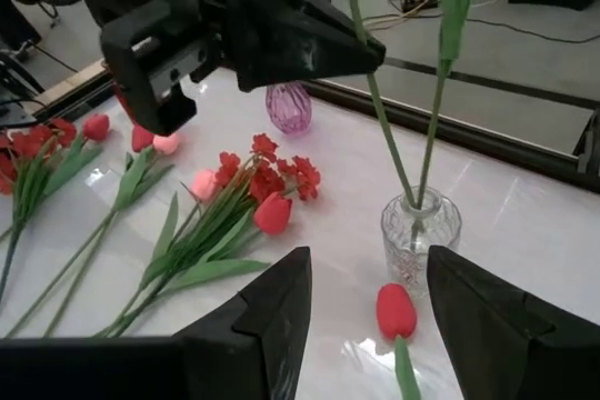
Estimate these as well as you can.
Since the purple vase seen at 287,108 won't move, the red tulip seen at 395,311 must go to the left in the image to meet it.
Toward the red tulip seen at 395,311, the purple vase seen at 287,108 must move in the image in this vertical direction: down.
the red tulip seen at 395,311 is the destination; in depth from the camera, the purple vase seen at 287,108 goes closer
